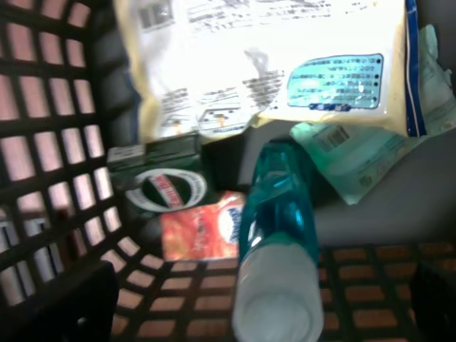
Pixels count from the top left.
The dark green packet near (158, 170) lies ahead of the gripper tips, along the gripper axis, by 4.5 in.
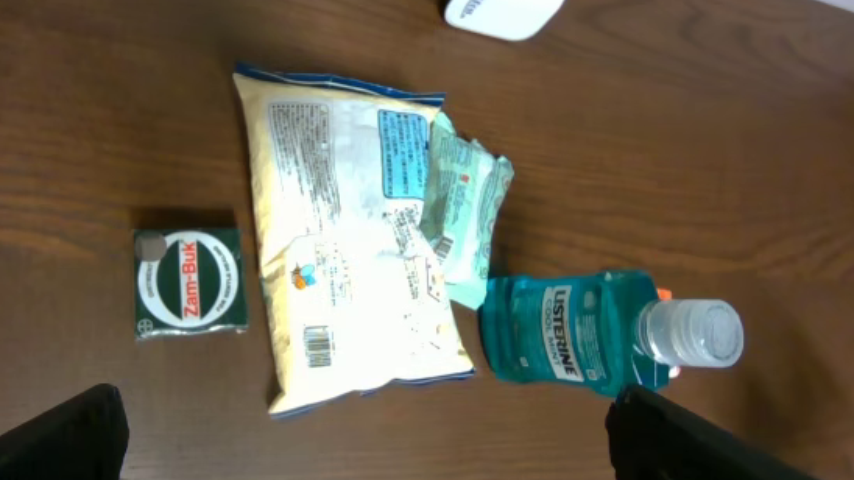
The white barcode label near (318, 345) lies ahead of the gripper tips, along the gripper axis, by 6.7 in.
